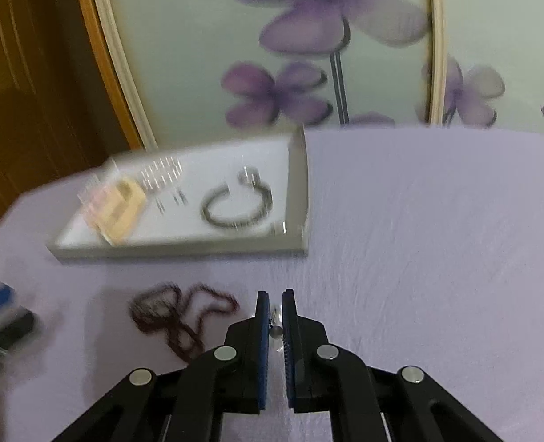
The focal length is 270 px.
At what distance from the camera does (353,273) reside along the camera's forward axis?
0.187 meters

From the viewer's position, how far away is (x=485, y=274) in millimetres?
158

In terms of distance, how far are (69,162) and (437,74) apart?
6.207ft

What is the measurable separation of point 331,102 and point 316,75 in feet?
0.271

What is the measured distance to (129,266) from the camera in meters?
0.229

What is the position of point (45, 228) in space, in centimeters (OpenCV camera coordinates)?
(-36.0, 0.8, 32.5)

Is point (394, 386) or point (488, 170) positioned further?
point (488, 170)

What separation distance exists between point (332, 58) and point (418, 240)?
55.8 cm

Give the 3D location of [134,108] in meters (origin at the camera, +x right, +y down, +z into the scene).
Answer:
(-0.389, -0.320, 0.658)

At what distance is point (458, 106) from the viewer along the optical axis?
0.629m

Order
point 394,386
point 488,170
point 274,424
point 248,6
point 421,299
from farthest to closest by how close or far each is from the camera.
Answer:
point 248,6, point 488,170, point 421,299, point 274,424, point 394,386

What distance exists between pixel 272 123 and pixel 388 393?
0.717 m

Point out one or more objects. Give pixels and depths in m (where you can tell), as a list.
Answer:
- necklace (183,315)
- lilac tablecloth (454,253): 0.179 m

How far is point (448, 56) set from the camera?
0.531 metres

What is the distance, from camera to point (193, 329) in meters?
0.173

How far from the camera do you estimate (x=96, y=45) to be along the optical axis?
508 mm

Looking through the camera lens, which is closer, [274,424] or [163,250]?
[274,424]

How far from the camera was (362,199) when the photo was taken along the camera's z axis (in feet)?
0.796
